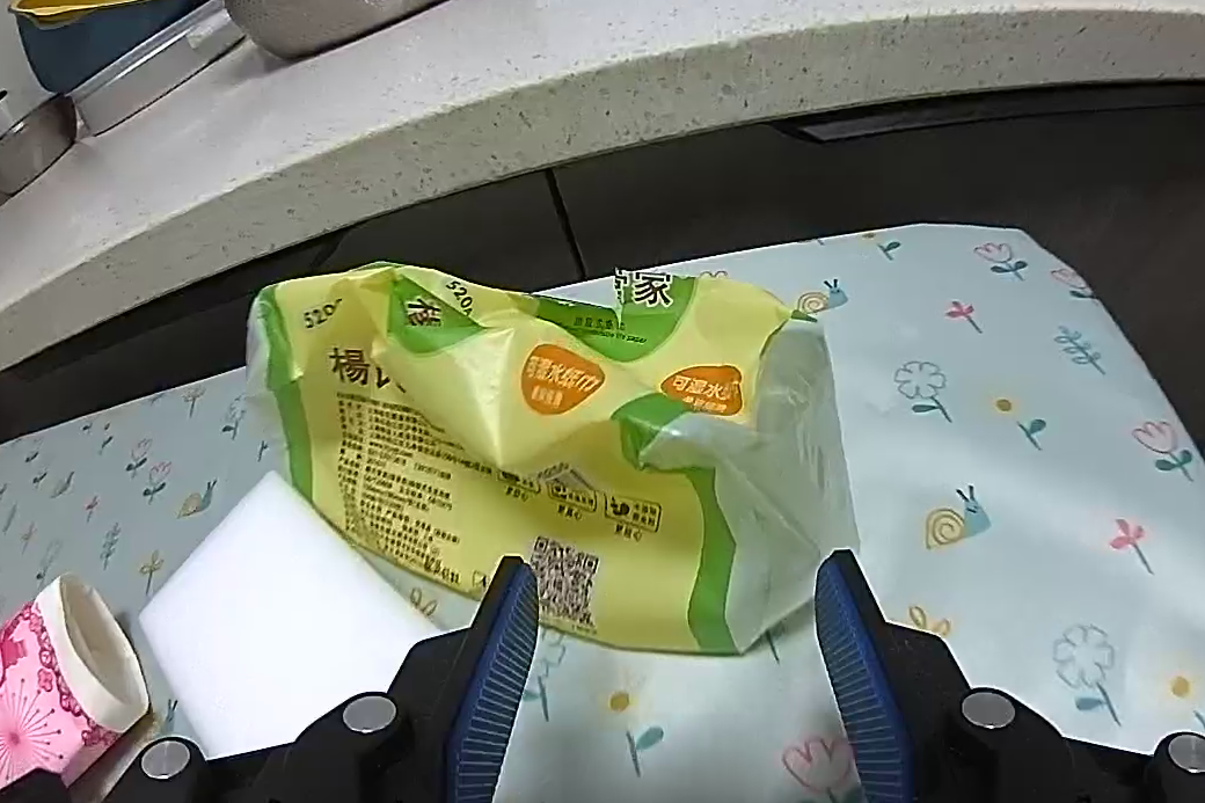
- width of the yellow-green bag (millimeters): 75
